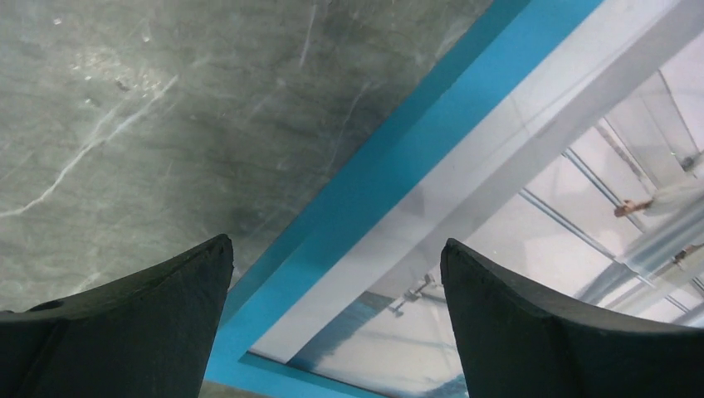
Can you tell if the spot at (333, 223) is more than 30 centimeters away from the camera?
No

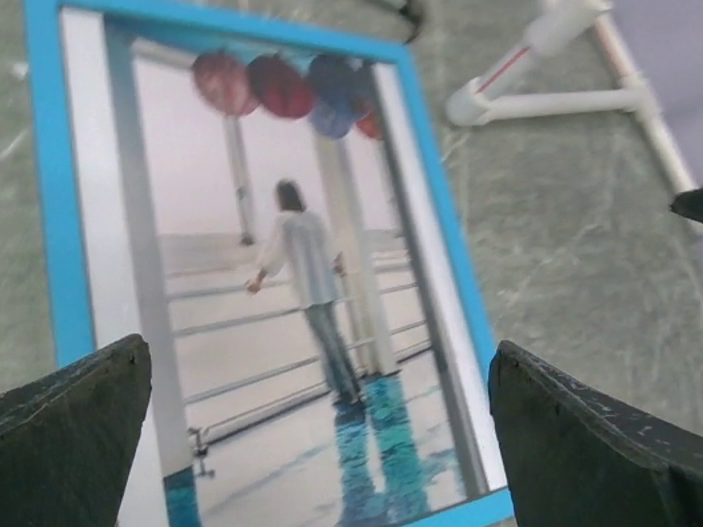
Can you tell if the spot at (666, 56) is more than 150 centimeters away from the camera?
No

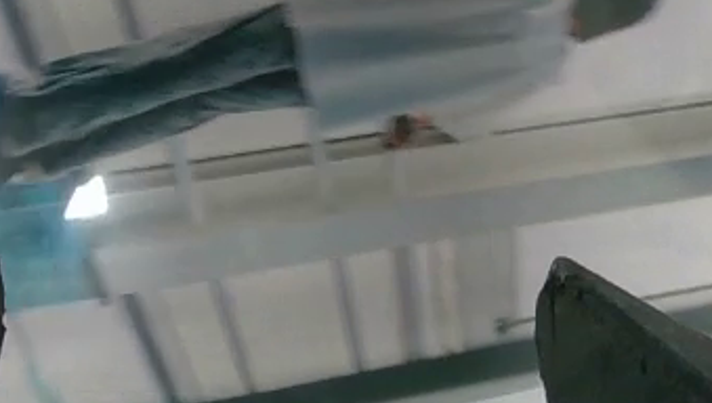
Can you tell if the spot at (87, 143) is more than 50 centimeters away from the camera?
No

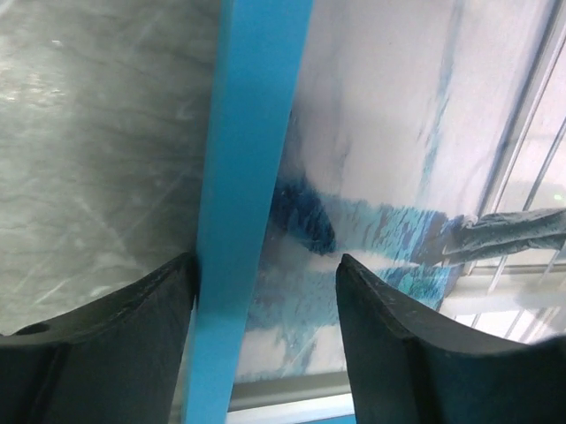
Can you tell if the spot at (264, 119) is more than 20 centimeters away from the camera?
No

